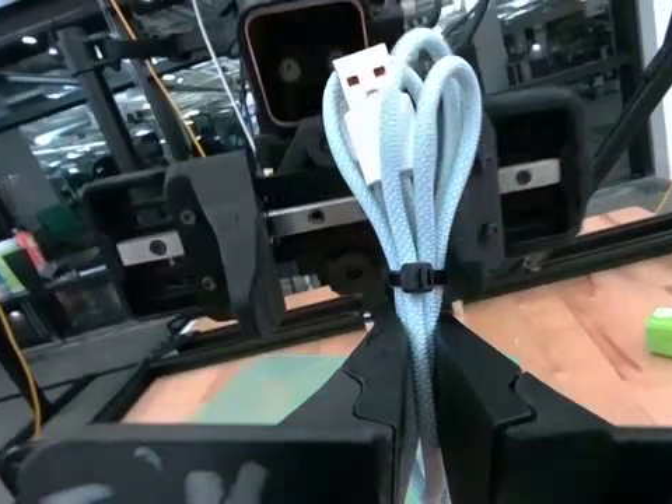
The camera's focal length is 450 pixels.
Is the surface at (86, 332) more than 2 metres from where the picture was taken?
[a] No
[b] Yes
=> [b] Yes
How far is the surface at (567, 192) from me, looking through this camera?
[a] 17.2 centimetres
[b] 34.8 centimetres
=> [a] 17.2 centimetres
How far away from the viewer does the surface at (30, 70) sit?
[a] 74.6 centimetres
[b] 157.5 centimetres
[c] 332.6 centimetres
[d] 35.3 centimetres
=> [c] 332.6 centimetres
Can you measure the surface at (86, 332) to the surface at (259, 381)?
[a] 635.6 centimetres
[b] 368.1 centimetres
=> [b] 368.1 centimetres
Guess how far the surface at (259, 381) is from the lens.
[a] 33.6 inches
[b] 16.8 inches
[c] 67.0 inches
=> [b] 16.8 inches
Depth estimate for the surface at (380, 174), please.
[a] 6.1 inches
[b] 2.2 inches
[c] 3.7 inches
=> [c] 3.7 inches
